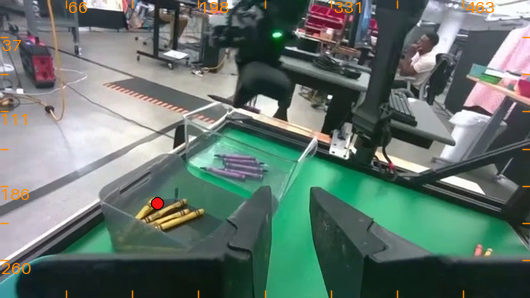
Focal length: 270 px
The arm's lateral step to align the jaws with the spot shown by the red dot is 7.2in to the left.
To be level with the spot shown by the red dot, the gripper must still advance 10.5in.
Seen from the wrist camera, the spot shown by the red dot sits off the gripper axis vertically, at 6.4in down.
